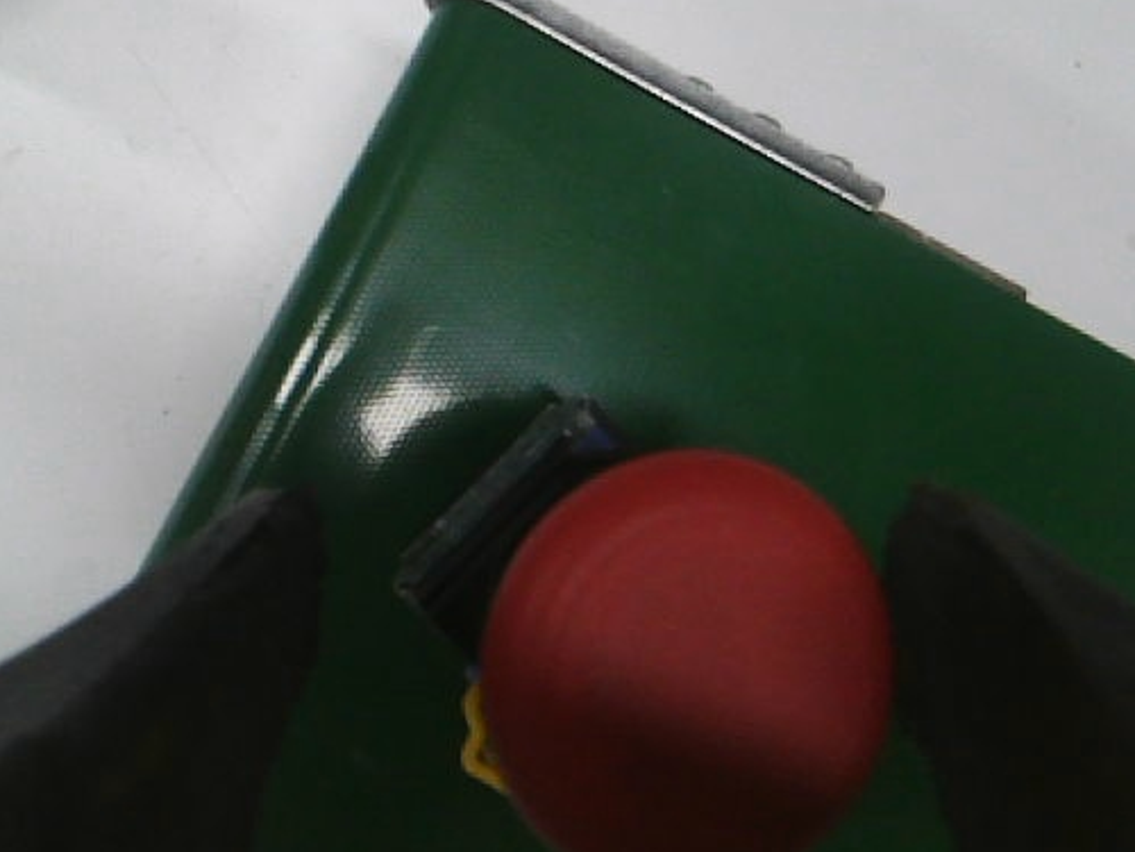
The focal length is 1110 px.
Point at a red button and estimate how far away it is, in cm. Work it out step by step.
Pixel: (686, 646)
Endpoints: (482, 671), (890, 671)
Size in the image = 890 - 482 = 408 px
Real size ~ 4.1 cm
Depth = focal length * real size / size in the image = 1110 * 4.1 / 408 = 11.2 cm
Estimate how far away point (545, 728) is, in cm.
10.6
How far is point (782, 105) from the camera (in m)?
0.260
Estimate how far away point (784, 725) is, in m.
0.109
